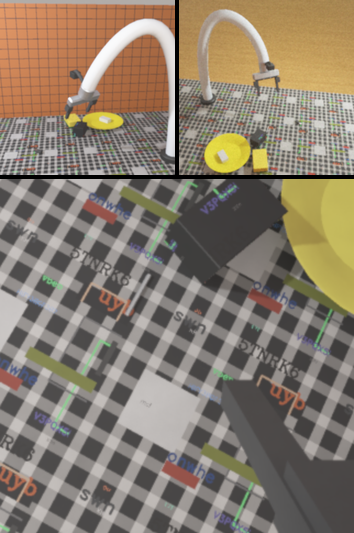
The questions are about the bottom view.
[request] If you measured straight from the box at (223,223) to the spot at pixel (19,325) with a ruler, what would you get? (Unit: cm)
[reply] 17.6 cm
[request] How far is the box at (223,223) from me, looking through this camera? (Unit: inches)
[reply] 11.5 in, roughly.
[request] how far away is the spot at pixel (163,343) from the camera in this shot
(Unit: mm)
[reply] Approximately 321 mm.
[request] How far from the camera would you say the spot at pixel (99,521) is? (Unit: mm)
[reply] 299 mm.
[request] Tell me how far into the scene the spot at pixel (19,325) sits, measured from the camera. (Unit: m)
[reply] Roughly 0.295 m.
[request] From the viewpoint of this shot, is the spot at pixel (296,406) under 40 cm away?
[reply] yes
